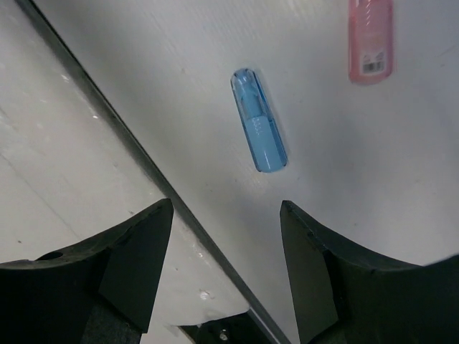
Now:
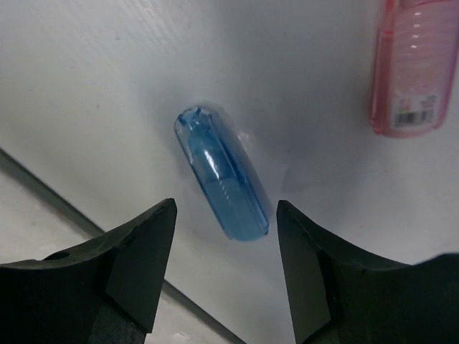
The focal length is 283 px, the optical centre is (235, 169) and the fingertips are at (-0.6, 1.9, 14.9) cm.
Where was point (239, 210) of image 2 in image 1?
[266, 143]
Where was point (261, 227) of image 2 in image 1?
[281, 159]
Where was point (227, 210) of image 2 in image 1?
[257, 142]
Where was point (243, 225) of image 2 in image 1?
[268, 156]
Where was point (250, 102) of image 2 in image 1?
[278, 65]
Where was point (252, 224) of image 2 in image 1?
[274, 156]
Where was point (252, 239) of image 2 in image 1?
[273, 169]
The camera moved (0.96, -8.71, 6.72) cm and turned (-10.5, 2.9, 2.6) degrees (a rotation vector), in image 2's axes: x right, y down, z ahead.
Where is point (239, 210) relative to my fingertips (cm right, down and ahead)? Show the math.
Match in image 1: (266, 143)
Lens distortion: small
Without the rotation = (266, 143) rotated by (10.5, -2.9, -2.6) degrees = (250, 88)
Shift in y = 88 - 210 = -122 px
Pixels from centre = 88 - 169 = -81 px
Depth = (focal length × move down - pixels from centre × move ahead) / shift = (283 × (-8.71) - (-81) × 6.72) / (-122) = (-2464.93 - (-544.32)) / (-122) = -1920.61 / (-122) = 15.7 cm
Right of the camera = (x - centre x) × depth / focal length = (239 - 235) × 15.7 / 283 = 0.2 cm
Down from the camera = (y - centre y) × depth / focal length = (210 - 169) × 15.7 / 283 = 2.3 cm
Offset = (right, down, depth) - fingertips = (0.2, 2.3, 15.7) - (-0.6, 1.9, 14.9) = (0.8, 0.4, 0.8) cm
Would the fingertips close on that exact spot? yes
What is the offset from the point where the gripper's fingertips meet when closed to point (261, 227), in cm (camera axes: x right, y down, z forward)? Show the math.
Match in image 1: (281, 159)
Lens distortion: small
Without the rotation = (281, 159) rotated by (10.5, -2.9, -2.6) degrees = (266, 105)
Shift in y = 105 - 227 = -122 px
Pixels from centre = 105 - 169 = -64 px
Depth = (focal length × move down - pixels from centre × move ahead) / shift = (283 × (-8.71) - (-64) × 6.72) / (-122) = (-2464.93 - (-430.08)) / (-122) = -2034.85 / (-122) = 16.7 cm
Right of the camera = (x - centre x) × depth / focal length = (261 - 235) × 16.7 / 283 = 1.5 cm
Down from the camera = (y - centre y) × depth / focal length = (227 - 169) × 16.7 / 283 = 3.4 cm
Offset = (right, down, depth) - fingertips = (1.5, 3.4, 16.7) - (-0.6, 1.9, 14.9) = (2.1, 1.5, 1.8) cm
Would the fingertips close on that exact spot? no
